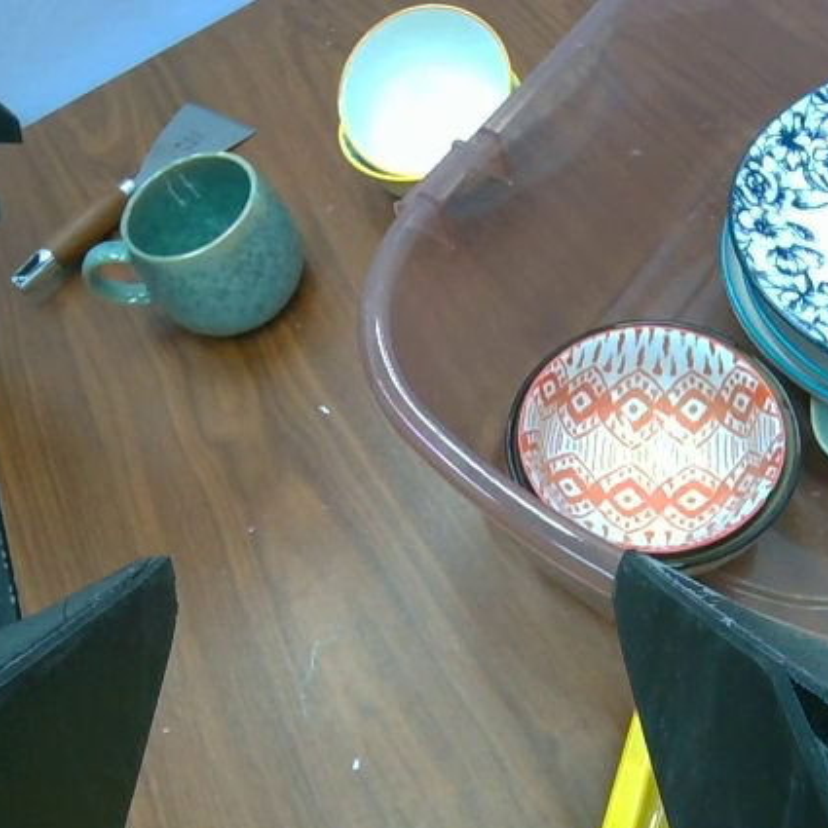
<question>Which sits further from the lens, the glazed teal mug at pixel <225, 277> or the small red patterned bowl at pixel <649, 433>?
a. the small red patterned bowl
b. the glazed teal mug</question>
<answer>b. the glazed teal mug</answer>
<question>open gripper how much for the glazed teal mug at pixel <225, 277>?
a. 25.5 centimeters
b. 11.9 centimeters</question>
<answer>b. 11.9 centimeters</answer>
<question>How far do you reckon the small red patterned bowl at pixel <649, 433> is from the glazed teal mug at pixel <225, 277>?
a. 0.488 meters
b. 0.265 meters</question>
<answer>b. 0.265 meters</answer>
